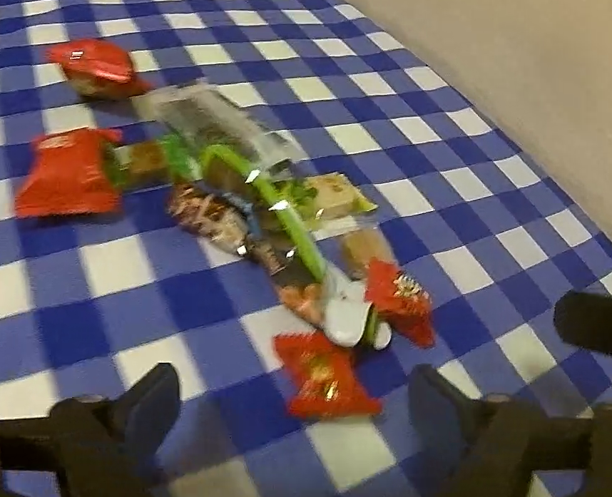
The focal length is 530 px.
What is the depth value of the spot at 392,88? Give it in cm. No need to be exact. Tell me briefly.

Measured from the camera, the spot at 392,88 is 39 cm away.

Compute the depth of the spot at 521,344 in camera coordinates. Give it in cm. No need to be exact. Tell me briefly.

From where the picture was taken, the spot at 521,344 is about 25 cm away.

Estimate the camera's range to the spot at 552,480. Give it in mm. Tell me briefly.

Along the camera's viewing axis, the spot at 552,480 is 194 mm out.

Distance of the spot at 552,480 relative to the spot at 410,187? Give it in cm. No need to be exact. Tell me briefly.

Straight-line distance, the spot at 410,187 to the spot at 552,480: 19 cm.

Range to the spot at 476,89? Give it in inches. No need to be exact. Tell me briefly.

The depth of the spot at 476,89 is 16 in.

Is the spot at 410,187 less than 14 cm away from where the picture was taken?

no

